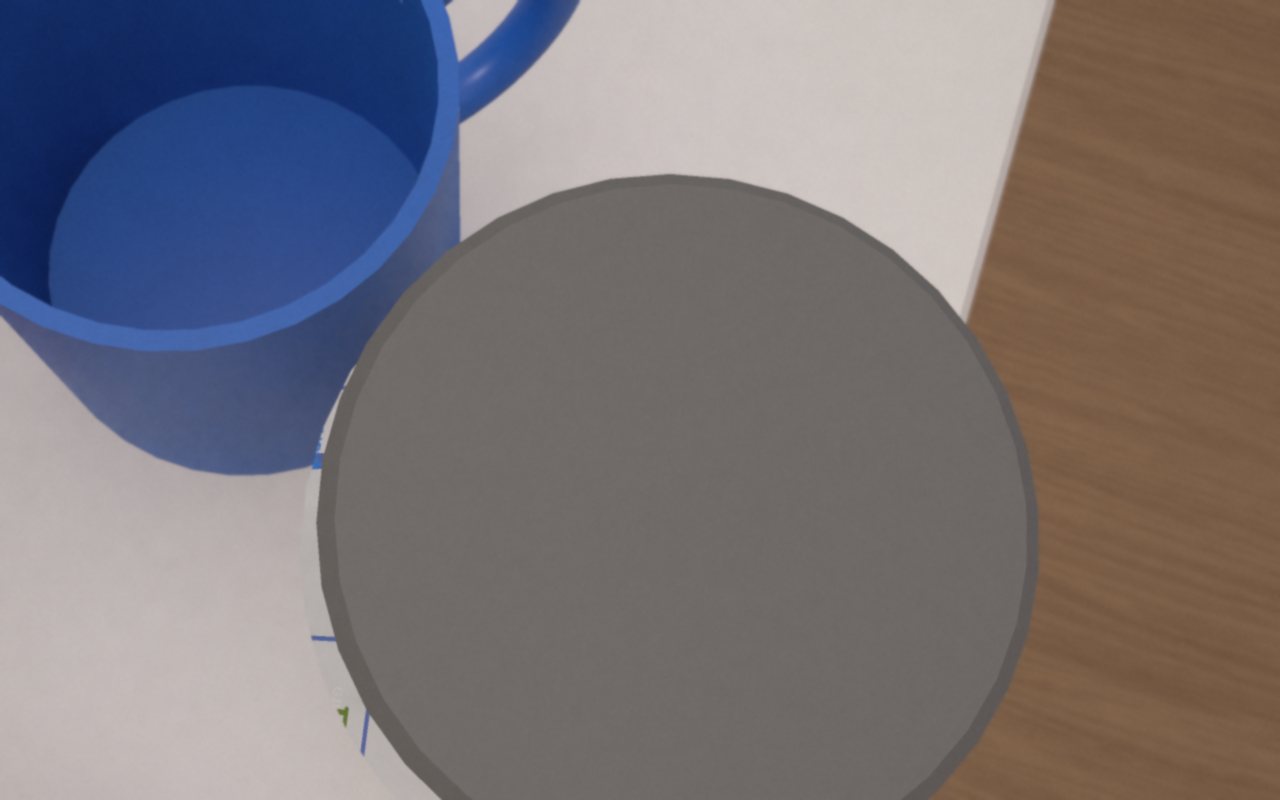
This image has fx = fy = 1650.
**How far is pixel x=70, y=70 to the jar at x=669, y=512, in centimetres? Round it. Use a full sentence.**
Between pixel x=70, y=70 and the jar at x=669, y=512, the distance is 17 centimeters.

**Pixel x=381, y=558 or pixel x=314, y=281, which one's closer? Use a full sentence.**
Of pixel x=314, y=281 and pixel x=381, y=558, the lower depth value goes to pixel x=381, y=558.

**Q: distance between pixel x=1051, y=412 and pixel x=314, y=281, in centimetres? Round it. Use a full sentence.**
The direct distance between pixel x=1051, y=412 and pixel x=314, y=281 works out to 87 centimeters.

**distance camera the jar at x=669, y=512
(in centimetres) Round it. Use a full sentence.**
The camera depth at the jar at x=669, y=512 is 17 centimeters.

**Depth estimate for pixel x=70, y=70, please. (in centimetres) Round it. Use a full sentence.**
Pixel x=70, y=70 sits 29 centimeters from the camera.

